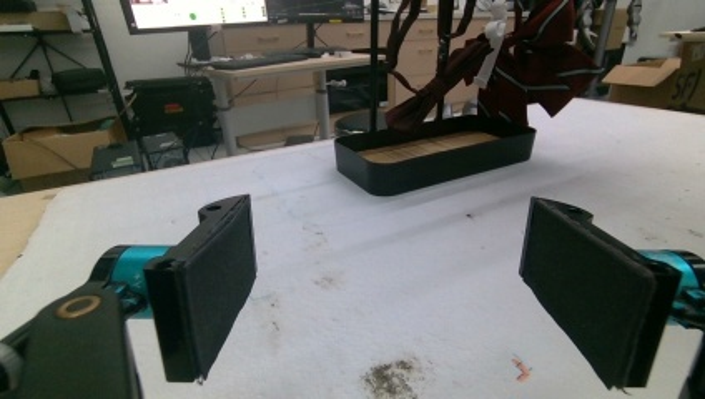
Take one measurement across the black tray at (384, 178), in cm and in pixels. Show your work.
True span ≈ 20.0 cm
Edge pixels: (339, 170), (534, 137)
Span in the image = sqrt((534 - 339)^2 + (170 - 137)^2) = 198 px
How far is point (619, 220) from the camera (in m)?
0.263
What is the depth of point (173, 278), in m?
0.065
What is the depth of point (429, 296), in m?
0.199
